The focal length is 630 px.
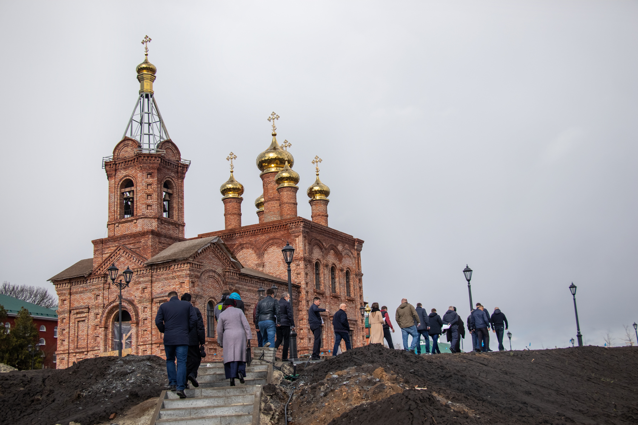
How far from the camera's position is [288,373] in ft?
38.4

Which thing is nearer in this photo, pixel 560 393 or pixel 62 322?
pixel 560 393

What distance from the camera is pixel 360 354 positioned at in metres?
11.6

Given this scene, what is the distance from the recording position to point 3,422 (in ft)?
35.1

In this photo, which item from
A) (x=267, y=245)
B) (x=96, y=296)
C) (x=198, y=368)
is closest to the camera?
(x=198, y=368)

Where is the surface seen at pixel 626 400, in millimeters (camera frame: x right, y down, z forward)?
(6343, 3871, 13039)

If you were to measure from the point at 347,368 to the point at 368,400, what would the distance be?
1.43 meters

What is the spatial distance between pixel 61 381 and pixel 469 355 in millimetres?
8820

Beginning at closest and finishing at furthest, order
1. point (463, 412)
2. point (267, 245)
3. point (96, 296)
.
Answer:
point (463, 412), point (96, 296), point (267, 245)

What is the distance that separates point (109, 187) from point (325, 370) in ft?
60.6

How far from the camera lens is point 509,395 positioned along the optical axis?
36.5 feet

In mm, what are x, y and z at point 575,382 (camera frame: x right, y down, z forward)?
(5561, 3687, 13727)

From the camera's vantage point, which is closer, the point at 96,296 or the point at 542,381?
the point at 542,381

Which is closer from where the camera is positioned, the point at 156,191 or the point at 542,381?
the point at 542,381

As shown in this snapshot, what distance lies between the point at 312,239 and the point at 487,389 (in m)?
20.3

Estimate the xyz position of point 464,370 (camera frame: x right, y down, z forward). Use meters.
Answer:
(2.88, 3.12, 12.51)

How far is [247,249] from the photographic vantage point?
1238 inches

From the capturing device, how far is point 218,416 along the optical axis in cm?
934

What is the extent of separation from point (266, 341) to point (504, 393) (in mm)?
4896

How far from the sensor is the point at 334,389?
10117mm

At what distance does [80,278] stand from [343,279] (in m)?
13.6

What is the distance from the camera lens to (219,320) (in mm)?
10648

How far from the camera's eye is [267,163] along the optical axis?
115 ft
